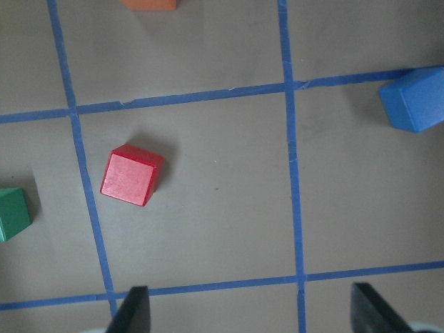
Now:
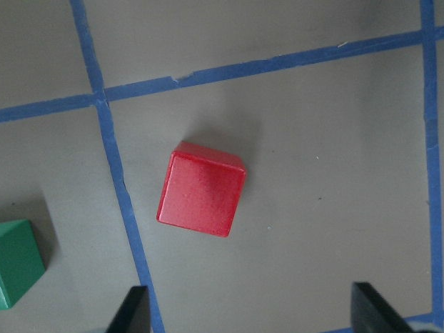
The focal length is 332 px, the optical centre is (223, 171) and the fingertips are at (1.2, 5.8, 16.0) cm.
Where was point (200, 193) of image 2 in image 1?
[127, 178]
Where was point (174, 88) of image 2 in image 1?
[121, 109]
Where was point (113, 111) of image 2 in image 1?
[81, 121]
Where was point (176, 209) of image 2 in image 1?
[112, 187]
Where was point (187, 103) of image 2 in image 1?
[129, 119]
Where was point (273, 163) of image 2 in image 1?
[186, 163]
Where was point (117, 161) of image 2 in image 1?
[82, 154]
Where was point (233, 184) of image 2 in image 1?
[149, 174]
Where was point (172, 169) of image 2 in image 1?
[110, 162]
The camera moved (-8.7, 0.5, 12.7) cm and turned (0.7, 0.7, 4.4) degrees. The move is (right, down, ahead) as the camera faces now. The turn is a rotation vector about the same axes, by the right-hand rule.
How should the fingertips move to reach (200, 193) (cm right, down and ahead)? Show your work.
In image 1: (127, 178)
Lens distortion: small
With the camera's turn undone = (127, 178) rotated by (-0.7, -0.7, -4.4) degrees = (124, 190)
Parallax in x = 124 − 200 = -76 px
Pixels from centre = 124 − 223 = -99 px
Depth = (focal length × move right − pixels from centre × move ahead) ÷ parallax = (332 × (-8.7) − (-99) × 12.7) ÷ (-76) = (-2888.4 − (-1257.3)) ÷ (-76) = -1631.1 ÷ (-76) = 21.5 cm
Right of the camera = (x − centre x) × depth ÷ focal length = (200 − 223) × 21.5 ÷ 332 = -1.5 cm
Down from the camera = (y − centre y) × depth ÷ focal length = (193 − 171) × 21.5 ÷ 332 = 1.4 cm
Offset = (right, down, depth) − fingertips = (-1.5, 1.4, 21.5) − (1.2, 5.8, 16.0) = (-2.7, -4.4, 5.5) cm
Between the fingers? no
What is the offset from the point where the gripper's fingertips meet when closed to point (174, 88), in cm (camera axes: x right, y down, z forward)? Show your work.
In image 1: (121, 109)
Lens distortion: small
With the camera's turn undone = (121, 109) rotated by (-0.7, -0.7, -4.4) degrees = (112, 121)
Parallax in x = 112 − 174 = -62 px
Pixels from centre = 112 − 223 = -111 px
Depth = (focal length × move right − pixels from centre × move ahead) ÷ parallax = (332 × (-8.7) − (-111) × 12.7) ÷ (-62) = (-2888.4 − (-1409.7)) ÷ (-62) = -1478.7 ÷ (-62) = 23.9 cm
Right of the camera = (x − centre x) × depth ÷ focal length = (174 − 223) × 23.9 ÷ 332 = -3.5 cm
Down from the camera = (y − centre y) × depth ÷ focal length = (88 − 171) × 23.9 ÷ 332 = -6.0 cm
Offset = (right, down, depth) − fingertips = (-3.5, -6.0, 23.9) − (1.2, 5.8, 16.0) = (-4.7, -11.8, 7.9) cm
Between the fingers? no
